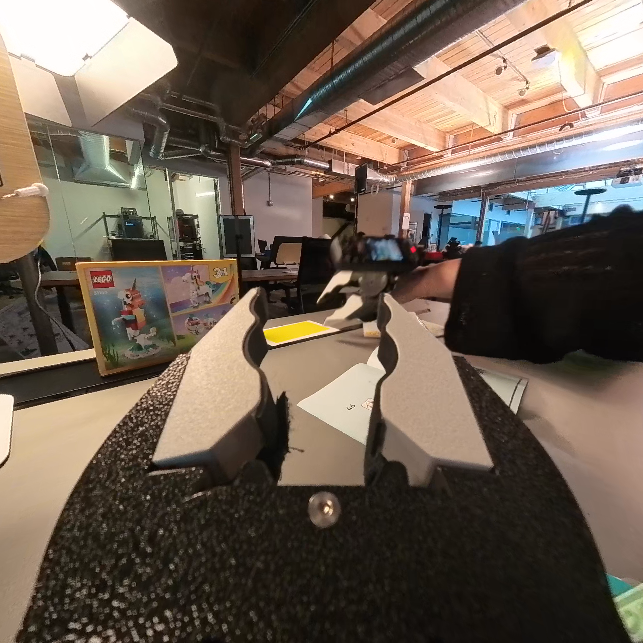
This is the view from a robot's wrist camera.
Checking: how far is the yellow lego box at [156, 313] from my camera right now? Reply in plain English.
Along the camera's viewing axis, the yellow lego box at [156, 313] is 365 mm out.
Determine whether the black sleeve at [543, 292] is positioned at a distance of less than 190 mm from the camera. Write 1 for yes and 0 for no.
0
Report the depth value at the yellow rectangle at [295, 332]. Reply in plain English.
The yellow rectangle at [295, 332] sits 530 mm from the camera.
